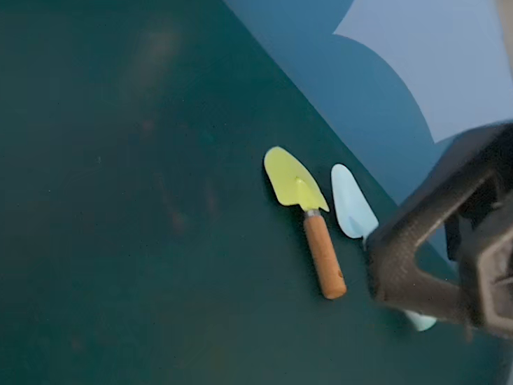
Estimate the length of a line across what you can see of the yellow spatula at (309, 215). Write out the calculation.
Actual size ~ 17.7 cm
Edges: (276, 146), (345, 291)
Apparent size = sqrt((345 - 276)**2 + (291 - 146)**2) = 161 px
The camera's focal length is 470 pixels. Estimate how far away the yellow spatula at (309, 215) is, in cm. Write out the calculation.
Distance = focal length * actual size / apparent size = 470 * 17.7 / 161 = 51.7 cm
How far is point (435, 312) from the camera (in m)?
0.115
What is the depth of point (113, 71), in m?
0.480
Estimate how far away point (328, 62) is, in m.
0.698
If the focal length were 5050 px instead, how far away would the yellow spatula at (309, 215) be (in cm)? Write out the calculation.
Distance = focal length * actual size / apparent size = 5050 * 17.7 / 161 = 555.2 cm
